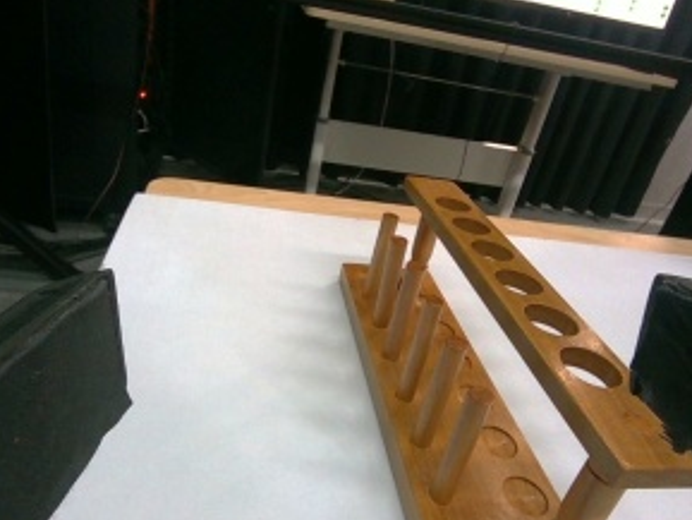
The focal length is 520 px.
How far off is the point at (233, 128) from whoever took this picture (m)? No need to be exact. Close to 1.8 m.
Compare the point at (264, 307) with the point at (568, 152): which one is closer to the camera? The point at (264, 307), I think.
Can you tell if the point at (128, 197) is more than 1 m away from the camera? Yes
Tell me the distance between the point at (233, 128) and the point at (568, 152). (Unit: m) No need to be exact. About 1.6 m, straight-line.
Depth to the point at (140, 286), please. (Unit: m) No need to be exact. It's about 0.3 m away.
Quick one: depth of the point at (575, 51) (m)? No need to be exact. Approximately 1.2 m.
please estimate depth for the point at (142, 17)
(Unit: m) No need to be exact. 1.3 m.
